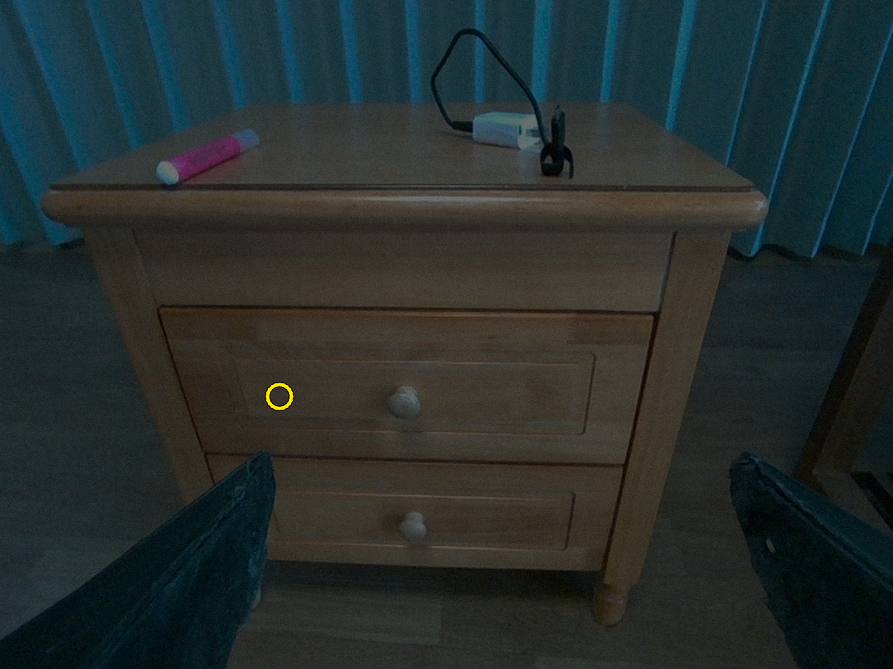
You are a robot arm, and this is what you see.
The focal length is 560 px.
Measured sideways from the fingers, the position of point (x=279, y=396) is 158 millimeters to the left.
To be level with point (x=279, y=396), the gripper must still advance 327 millimeters.
